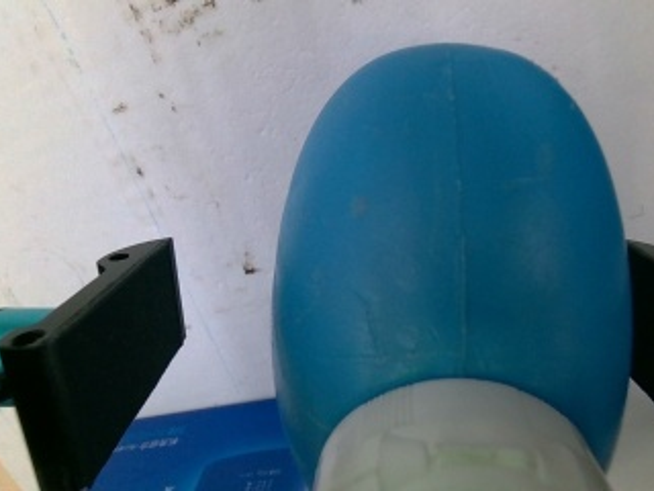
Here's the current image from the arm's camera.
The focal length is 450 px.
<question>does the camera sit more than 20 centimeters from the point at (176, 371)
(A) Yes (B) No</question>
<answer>A</answer>
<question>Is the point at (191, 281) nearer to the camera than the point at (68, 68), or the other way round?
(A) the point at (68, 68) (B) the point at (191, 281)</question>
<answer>A</answer>
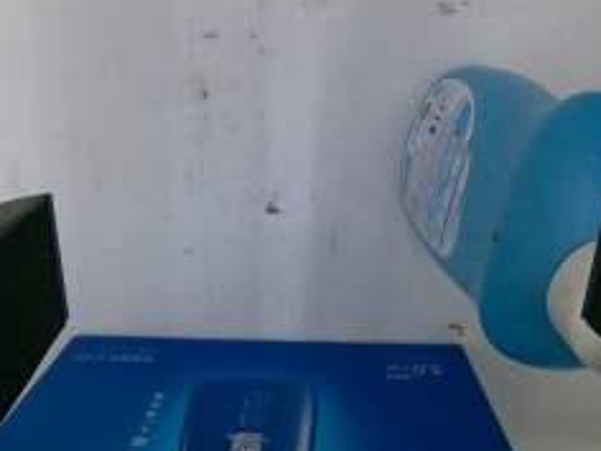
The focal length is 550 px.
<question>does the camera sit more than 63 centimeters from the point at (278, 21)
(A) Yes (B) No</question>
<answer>B</answer>
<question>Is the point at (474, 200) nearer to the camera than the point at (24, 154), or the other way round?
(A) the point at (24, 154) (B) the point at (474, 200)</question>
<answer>B</answer>
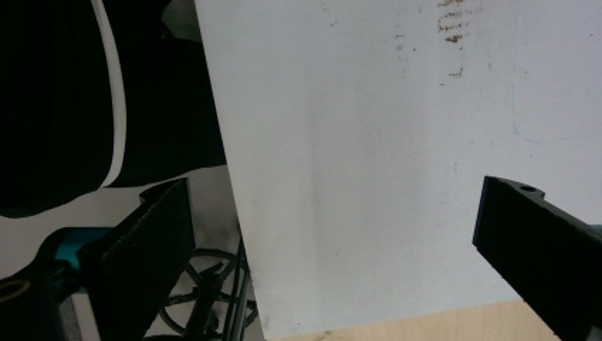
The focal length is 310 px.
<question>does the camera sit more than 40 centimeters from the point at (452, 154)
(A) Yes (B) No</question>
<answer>B</answer>
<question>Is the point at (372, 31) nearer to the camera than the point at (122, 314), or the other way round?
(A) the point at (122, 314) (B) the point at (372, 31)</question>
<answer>A</answer>
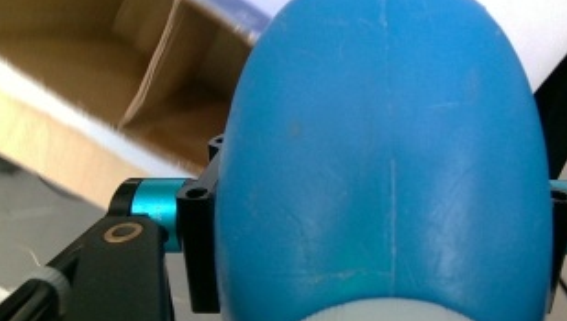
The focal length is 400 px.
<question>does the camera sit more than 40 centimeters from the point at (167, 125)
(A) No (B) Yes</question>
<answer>A</answer>
